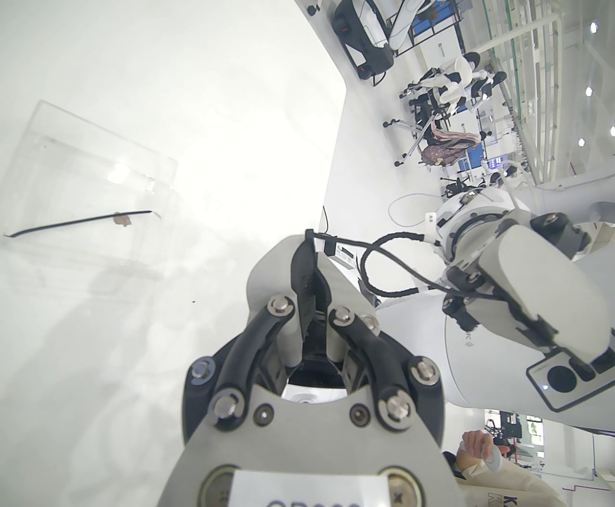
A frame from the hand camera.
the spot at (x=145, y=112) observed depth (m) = 0.214
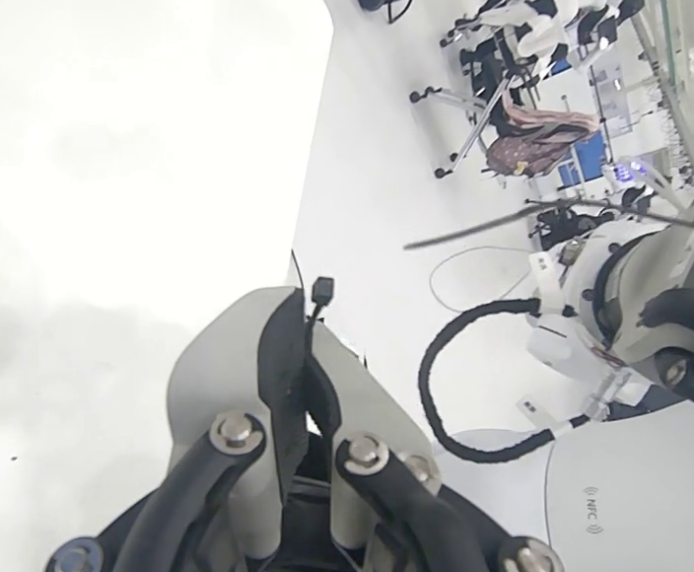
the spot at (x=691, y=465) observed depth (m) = 0.372
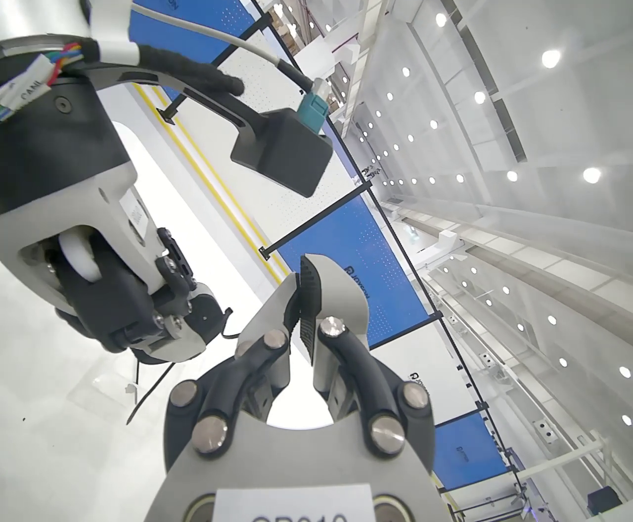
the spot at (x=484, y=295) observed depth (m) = 4.782
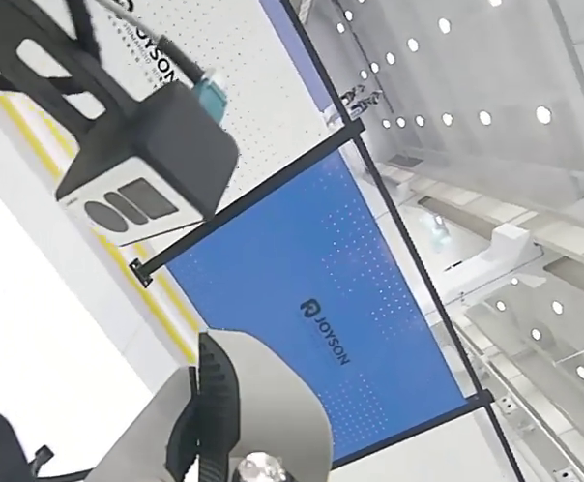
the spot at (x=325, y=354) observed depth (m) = 1.713
